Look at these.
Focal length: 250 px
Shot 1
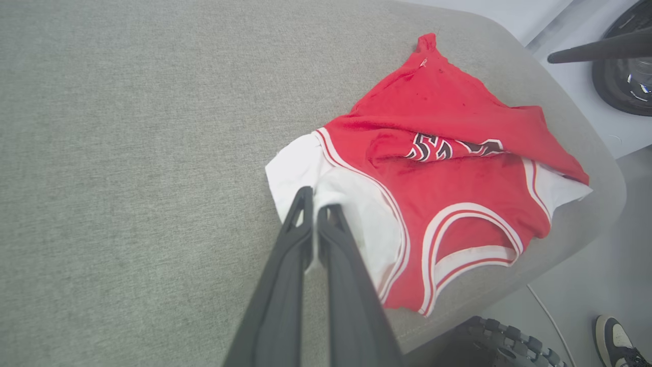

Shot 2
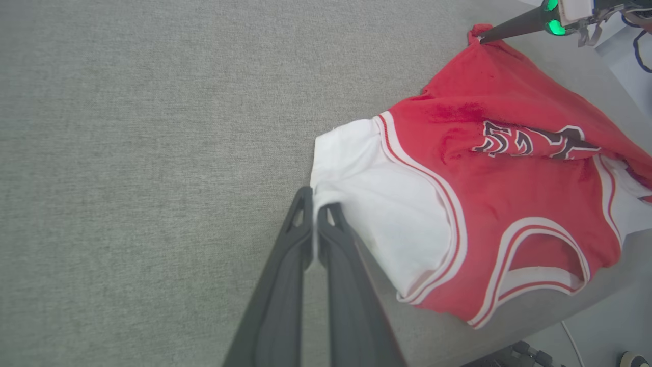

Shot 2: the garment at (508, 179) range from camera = 23.3 cm.
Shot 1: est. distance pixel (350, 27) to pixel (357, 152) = 23.1 cm.
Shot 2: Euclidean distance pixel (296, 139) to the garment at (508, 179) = 20.2 cm.
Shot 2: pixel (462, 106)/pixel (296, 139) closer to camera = Pixel (296, 139).
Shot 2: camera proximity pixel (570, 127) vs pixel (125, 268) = Pixel (125, 268).
